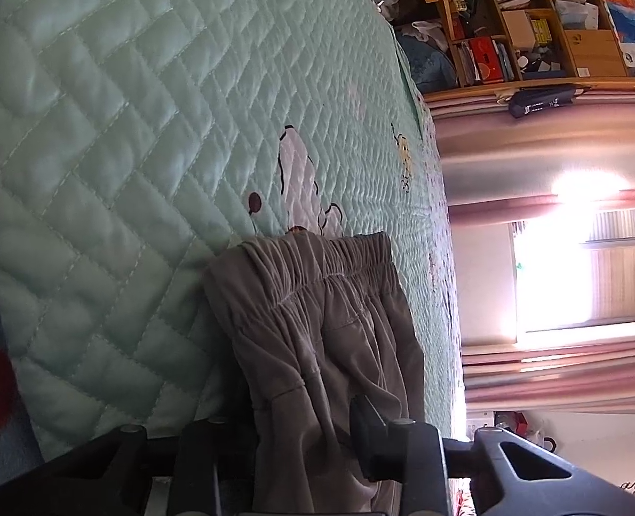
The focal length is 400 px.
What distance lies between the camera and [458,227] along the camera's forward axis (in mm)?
2362

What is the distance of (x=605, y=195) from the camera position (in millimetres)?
1998

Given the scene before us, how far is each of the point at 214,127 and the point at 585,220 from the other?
3.452 m

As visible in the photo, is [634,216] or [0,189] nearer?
[0,189]

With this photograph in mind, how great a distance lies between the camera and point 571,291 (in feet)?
9.210

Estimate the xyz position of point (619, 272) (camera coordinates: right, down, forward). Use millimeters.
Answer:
(2562, 29, 2668)

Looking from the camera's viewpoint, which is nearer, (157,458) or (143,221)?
(157,458)

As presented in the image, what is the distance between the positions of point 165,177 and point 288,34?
167mm

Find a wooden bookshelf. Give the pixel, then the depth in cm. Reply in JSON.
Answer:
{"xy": [545, 22], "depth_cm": 175.6}

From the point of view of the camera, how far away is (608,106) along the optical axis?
1.862 m

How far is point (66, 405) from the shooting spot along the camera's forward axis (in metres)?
0.076

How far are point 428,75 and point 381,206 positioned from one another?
1.906 meters

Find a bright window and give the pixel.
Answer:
[588, 274]

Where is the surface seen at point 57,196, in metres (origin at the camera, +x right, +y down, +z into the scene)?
(-0.062, -0.017, 0.080)

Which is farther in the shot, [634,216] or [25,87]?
[634,216]

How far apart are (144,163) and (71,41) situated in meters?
0.044

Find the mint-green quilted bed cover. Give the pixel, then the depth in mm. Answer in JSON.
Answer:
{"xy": [145, 129], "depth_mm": 109}

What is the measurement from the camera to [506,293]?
243.3cm

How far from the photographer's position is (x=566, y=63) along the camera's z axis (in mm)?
1738

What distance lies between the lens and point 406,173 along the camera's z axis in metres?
0.593
